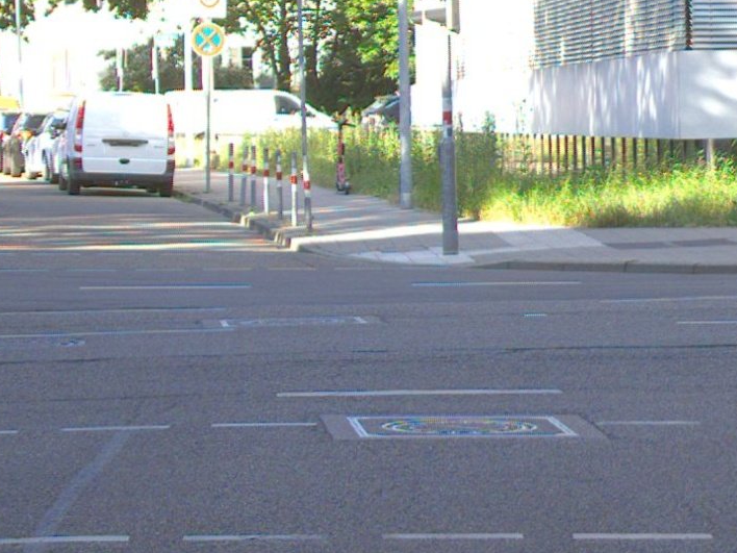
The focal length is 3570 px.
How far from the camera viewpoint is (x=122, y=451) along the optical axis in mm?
15925

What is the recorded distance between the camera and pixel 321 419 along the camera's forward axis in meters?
17.2

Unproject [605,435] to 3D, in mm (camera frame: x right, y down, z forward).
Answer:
(1080, 723, 16268)

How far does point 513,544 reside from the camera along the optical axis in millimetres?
12675

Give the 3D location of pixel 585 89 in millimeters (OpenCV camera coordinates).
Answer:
(3718, -3194, 61074)

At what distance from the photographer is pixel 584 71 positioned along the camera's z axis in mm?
61457

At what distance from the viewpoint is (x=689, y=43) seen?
1947 inches

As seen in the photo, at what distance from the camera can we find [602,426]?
1685cm

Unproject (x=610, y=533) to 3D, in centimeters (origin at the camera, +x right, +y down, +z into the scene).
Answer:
(88, 93, 1302)

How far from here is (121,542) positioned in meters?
12.7

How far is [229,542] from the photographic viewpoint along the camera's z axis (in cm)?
1278

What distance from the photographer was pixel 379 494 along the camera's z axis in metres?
14.1
